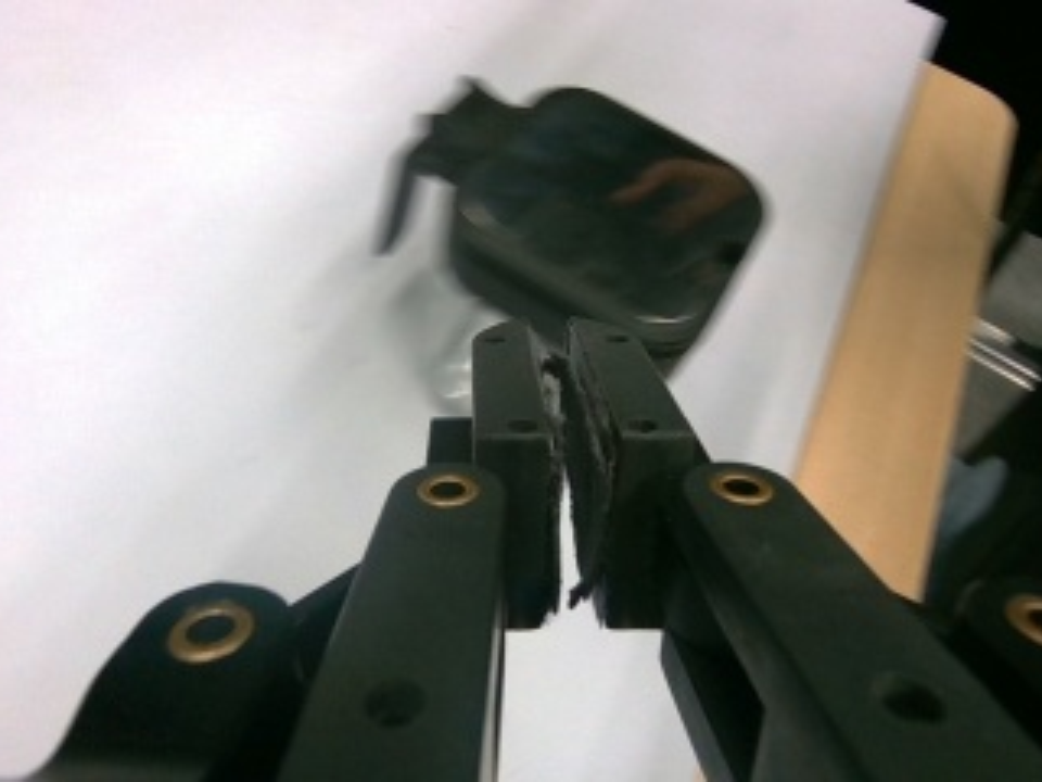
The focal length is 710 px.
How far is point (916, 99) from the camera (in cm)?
41.1
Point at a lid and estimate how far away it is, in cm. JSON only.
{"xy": [597, 210], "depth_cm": 18.0}
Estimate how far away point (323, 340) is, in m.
0.247
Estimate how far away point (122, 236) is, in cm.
25.3
